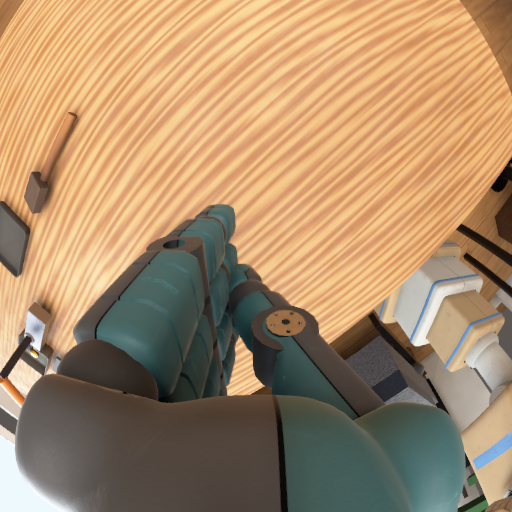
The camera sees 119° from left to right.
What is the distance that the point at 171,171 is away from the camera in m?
0.288

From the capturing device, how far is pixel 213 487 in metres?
0.018

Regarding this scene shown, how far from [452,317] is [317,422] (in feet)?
2.556

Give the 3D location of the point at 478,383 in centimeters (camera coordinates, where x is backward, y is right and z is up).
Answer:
(-122.9, 183.3, -105.0)

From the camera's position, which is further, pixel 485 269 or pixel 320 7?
pixel 485 269

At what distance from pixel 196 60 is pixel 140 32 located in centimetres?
9.5

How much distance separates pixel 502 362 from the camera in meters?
0.368

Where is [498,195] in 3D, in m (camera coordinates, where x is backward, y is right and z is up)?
(-1.102, 1.731, 0.432)

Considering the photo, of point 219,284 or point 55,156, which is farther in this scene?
point 55,156

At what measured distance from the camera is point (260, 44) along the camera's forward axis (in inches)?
8.65

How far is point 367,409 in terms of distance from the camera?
0.065m

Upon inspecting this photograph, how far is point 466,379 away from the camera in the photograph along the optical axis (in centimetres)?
134.6

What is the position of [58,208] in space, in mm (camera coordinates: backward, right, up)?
(-293, -309, 74)

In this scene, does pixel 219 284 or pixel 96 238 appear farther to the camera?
pixel 96 238

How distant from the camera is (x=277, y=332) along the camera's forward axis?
0.103 metres

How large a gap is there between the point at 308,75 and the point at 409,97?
0.153 meters

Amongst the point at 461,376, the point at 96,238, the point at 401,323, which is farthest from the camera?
the point at 461,376

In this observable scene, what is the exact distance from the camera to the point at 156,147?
0.272 metres

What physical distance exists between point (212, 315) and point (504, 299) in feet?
8.878

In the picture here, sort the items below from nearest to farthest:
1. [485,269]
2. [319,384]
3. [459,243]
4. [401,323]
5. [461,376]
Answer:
1. [319,384]
2. [401,323]
3. [485,269]
4. [459,243]
5. [461,376]

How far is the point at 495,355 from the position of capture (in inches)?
15.65

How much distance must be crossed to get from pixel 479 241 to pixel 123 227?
61.64 inches

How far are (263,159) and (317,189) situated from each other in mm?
81
